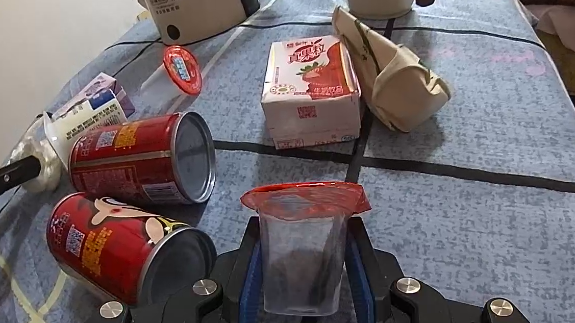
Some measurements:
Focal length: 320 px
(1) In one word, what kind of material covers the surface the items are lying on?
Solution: Fabric
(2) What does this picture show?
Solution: A gripper holds a clear plastic cup with a red rim over a blue cloth, with red cans, drink cartons and a beige pouch lying around it.
(3) Grasp planning: width of the pink carton at <310, 92>?
Solution: 0.052 metres
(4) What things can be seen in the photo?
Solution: Red cans, cartons, clear plastic cups, a beige pouch, a gripper
